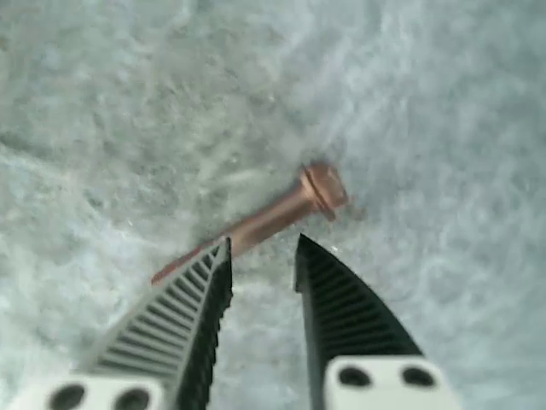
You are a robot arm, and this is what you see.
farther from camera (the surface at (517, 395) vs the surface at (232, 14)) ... the surface at (517, 395)
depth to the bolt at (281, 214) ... 5.2 inches
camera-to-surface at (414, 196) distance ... 5.1 inches
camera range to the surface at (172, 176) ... 5.3 inches
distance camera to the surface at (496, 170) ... 4.9 inches
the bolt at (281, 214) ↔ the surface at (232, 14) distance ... 2.6 inches
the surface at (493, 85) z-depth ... 4.7 inches
